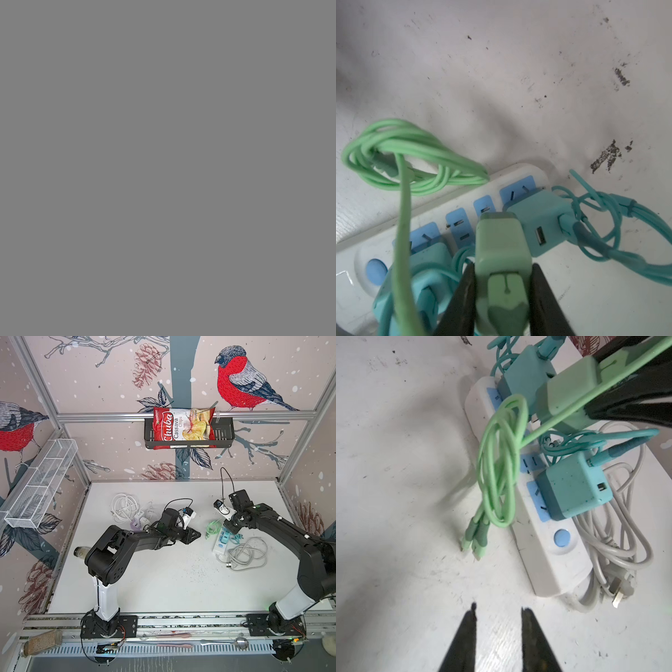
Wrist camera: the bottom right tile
The strip at 547,568 sits 9 cm from the gripper's fingertips.
